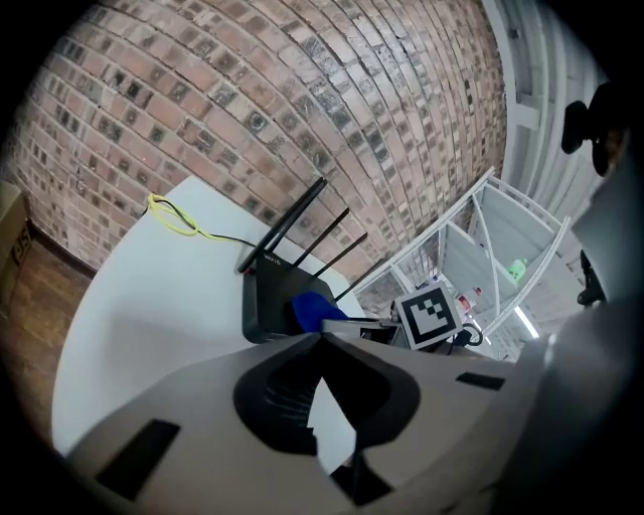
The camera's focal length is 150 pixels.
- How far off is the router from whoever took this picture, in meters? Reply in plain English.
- The distance from the camera to the router is 0.213 m.
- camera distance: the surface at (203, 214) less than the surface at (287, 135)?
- Yes
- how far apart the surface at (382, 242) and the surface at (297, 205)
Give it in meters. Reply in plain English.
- The distance of the surface at (382, 242) from the surface at (297, 205) is about 0.686 m.
